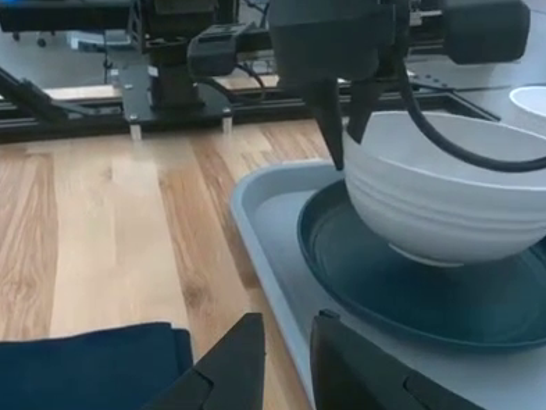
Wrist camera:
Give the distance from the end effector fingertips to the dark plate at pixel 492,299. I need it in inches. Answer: 9.9
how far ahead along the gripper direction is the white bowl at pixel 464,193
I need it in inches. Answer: 5.6
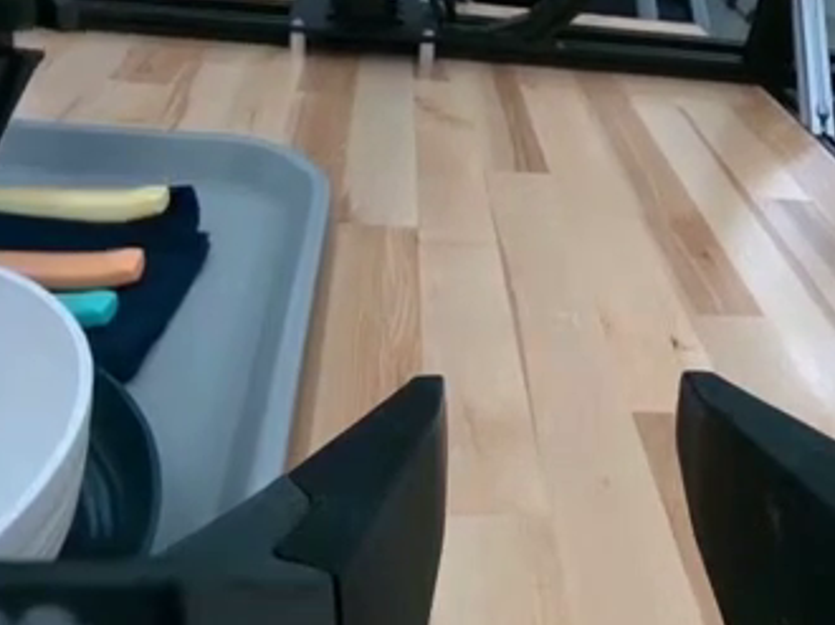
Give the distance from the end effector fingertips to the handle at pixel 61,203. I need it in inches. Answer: 14.2
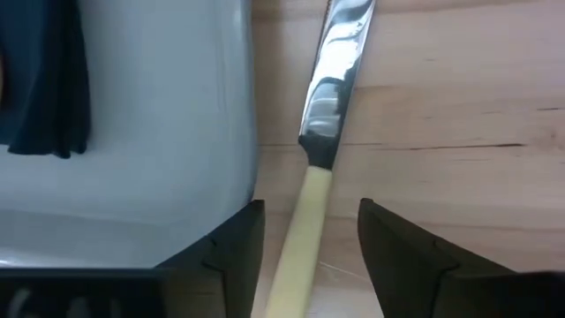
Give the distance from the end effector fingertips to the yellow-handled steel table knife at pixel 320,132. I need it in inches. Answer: 1.2
